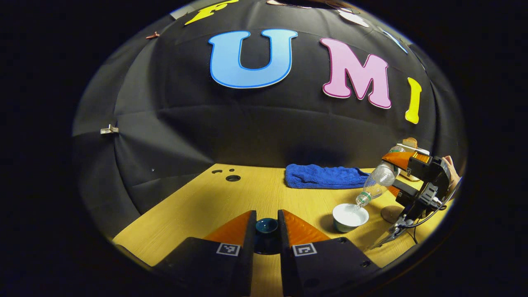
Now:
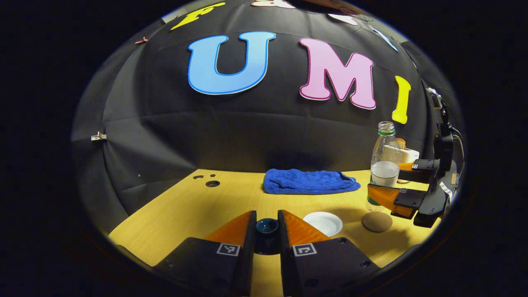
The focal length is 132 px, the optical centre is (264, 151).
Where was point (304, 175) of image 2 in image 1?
[323, 171]
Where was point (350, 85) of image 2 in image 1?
[368, 85]
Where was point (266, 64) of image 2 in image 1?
[291, 60]
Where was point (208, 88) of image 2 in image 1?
[232, 82]
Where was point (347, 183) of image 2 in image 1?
[365, 178]
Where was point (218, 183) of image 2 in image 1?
[239, 177]
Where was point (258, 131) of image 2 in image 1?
[281, 126]
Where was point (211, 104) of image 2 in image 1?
[233, 98]
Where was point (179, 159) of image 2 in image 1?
[197, 153]
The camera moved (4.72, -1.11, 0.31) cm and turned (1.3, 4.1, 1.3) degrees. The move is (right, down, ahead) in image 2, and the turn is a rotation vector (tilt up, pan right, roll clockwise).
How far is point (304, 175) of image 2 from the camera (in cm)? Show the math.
In image 1: (323, 171)
Lens distortion: too large to triangulate
Depth ≈ 50.9 cm
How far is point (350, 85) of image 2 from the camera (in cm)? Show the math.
In image 1: (368, 85)
Lens distortion: too large to triangulate
Depth ≈ 36.6 cm
